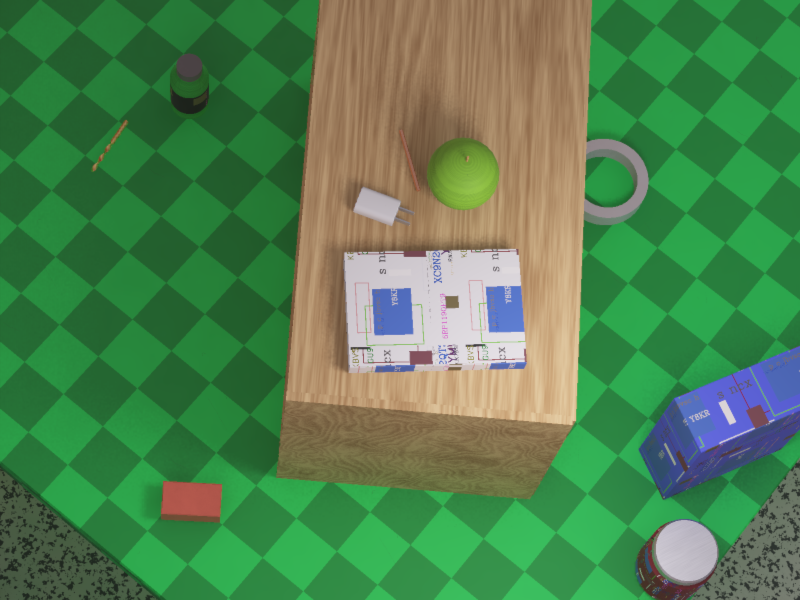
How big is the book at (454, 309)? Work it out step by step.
Real size: about 17.9 cm
Edge pixels: (346, 312), (522, 308)
Size in the image = sqrt((522 - 346)^2 + (312 - 308)^2) = 176 px
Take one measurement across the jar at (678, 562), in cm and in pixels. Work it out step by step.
Real size: about 7.5 cm
Edge pixels: (652, 535), (701, 585)
Size in the image = sqrt((701 - 652)^2 + (585 - 535)^2) = 70 px
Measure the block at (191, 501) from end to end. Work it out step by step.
Real size: about 6.4 cm
Edge pixels: (162, 500), (220, 503)
Size in the image = sqrt((220 - 162)^2 + (503 - 500)^2) = 58 px
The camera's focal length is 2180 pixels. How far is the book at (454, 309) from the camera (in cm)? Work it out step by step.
Depth = focal length * real size / size in the image = 2180 * 17.9 / 176 = 221.7 cm
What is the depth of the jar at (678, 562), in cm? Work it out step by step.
Depth = focal length * real size / size in the image = 2180 * 7.5 / 70 = 233.6 cm
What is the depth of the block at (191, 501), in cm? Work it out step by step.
Depth = focal length * real size / size in the image = 2180 * 6.4 / 58 = 240.6 cm
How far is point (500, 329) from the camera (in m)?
2.21
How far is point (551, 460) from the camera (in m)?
2.33
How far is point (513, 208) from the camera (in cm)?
227.7
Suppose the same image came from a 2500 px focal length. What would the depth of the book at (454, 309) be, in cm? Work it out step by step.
Depth = focal length * real size / size in the image = 2500 * 17.9 / 176 = 254.3 cm
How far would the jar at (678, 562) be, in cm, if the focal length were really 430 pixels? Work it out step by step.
Depth = focal length * real size / size in the image = 430 * 7.5 / 70 = 46.1 cm
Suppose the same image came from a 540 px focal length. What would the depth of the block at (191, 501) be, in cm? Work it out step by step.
Depth = focal length * real size / size in the image = 540 * 6.4 / 58 = 59.6 cm
